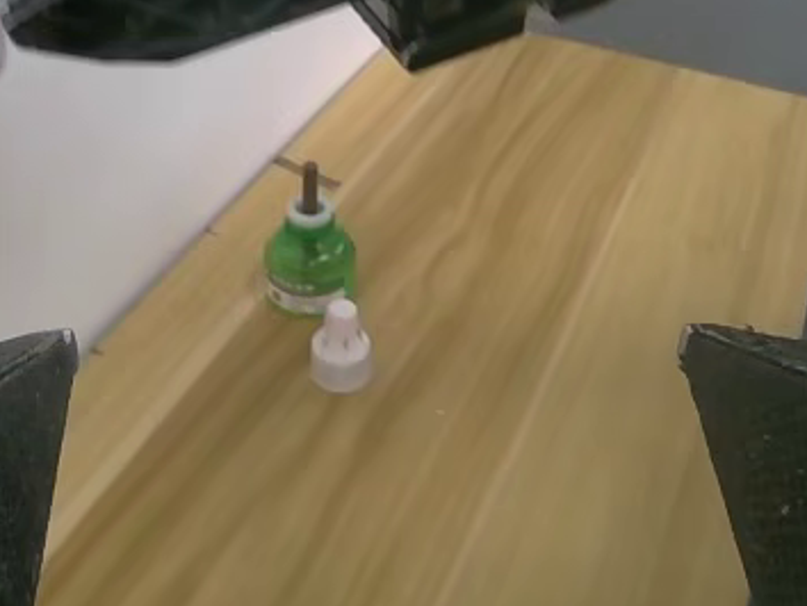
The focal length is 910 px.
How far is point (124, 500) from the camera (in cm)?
35.5
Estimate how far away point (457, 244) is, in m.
0.467
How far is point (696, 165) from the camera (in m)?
0.518
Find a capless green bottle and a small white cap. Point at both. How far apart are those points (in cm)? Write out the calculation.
Capless green bottle: at (302, 260), depth ~ 42.2 cm
Small white cap: at (336, 347), depth ~ 39.2 cm
Gap across the image ~ 4.1 cm
Depth gap = 42.2 - 39.2 = 3.0 cm
Straight-line distance = sqrt(gap across the image**2 + depth gap**2) = sqrt(4.1**2 + 3.0**2) = 5.1 cm
